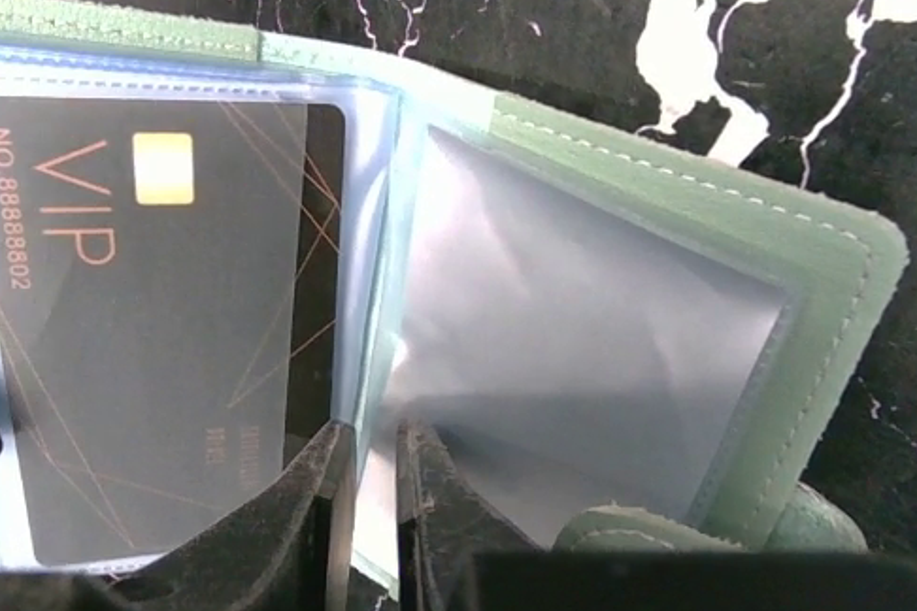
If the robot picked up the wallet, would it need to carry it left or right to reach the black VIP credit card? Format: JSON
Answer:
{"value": "left"}
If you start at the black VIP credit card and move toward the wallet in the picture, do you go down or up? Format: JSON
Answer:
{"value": "down"}
